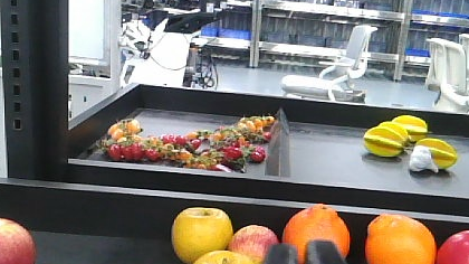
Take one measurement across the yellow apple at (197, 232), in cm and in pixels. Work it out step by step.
Real span ≈ 7.7 cm
Edge pixels: (172, 244), (228, 218)
Span in pixels = sqrt((228 - 172)^2 + (244 - 218)^2) = 62 px
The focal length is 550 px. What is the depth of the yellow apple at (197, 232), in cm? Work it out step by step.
Depth = focal length * real span / span in pixels = 550 * 7.7 / 62 = 68.3 cm
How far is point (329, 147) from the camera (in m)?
1.335
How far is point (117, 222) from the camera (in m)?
0.780
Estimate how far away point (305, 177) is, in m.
1.106
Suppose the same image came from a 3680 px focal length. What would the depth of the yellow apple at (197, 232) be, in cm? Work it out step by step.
Depth = focal length * real span / span in pixels = 3680 * 7.7 / 62 = 457.0 cm
